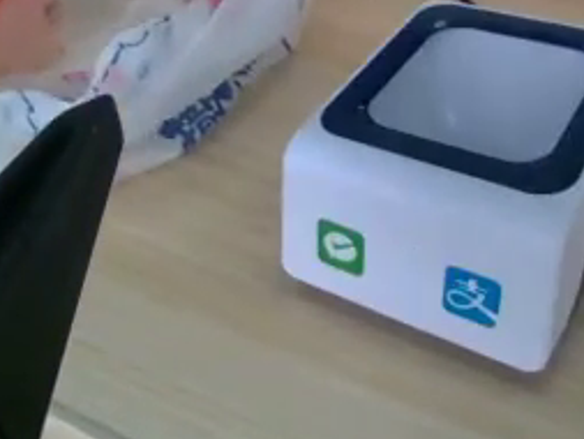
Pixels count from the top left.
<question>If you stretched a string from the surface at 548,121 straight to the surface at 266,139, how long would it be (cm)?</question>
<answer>15.3</answer>
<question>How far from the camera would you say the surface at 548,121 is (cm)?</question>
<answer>24.0</answer>
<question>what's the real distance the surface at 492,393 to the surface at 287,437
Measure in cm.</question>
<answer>6.5</answer>
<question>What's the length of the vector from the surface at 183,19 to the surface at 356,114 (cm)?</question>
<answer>12.0</answer>
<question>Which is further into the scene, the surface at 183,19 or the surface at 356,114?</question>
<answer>surface at 183,19</answer>
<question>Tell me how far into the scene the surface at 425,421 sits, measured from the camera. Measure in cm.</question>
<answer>23.2</answer>
